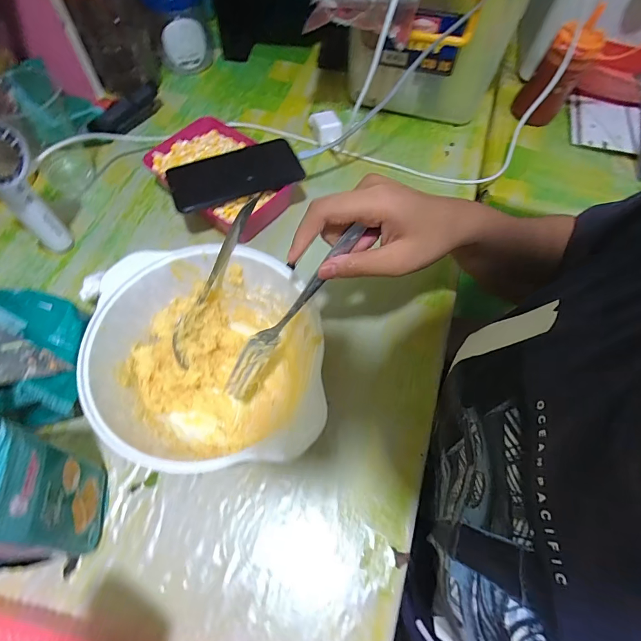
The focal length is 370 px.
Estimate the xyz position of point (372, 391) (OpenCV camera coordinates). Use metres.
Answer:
(0.049, 0.069, 0.370)

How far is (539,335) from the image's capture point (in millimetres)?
244

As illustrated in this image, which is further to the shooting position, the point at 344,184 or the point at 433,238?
the point at 344,184

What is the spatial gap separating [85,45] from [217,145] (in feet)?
0.877

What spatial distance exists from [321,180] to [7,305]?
383 millimetres

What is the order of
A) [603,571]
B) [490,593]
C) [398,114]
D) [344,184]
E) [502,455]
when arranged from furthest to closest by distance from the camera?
1. [398,114]
2. [344,184]
3. [502,455]
4. [490,593]
5. [603,571]

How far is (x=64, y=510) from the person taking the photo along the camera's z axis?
25.7cm

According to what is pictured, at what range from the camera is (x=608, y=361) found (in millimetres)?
191

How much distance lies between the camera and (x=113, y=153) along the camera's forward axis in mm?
501

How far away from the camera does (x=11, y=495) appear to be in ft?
0.685

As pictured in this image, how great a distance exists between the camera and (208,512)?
31.8cm

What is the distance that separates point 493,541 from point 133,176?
546mm

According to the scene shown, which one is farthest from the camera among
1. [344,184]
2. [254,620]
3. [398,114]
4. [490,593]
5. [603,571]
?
[398,114]

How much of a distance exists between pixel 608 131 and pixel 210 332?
0.684m

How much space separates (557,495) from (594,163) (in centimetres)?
56.0

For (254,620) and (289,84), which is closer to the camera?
(254,620)

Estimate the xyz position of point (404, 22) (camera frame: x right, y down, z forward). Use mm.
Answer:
(94, -341, 420)

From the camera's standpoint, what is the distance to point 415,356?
385 mm

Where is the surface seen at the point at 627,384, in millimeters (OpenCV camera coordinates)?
(137, 29, 179)

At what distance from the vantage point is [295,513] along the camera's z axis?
32.4cm

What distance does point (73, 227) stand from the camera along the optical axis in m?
0.440

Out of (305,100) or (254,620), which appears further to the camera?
(305,100)

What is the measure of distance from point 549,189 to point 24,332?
0.650 metres
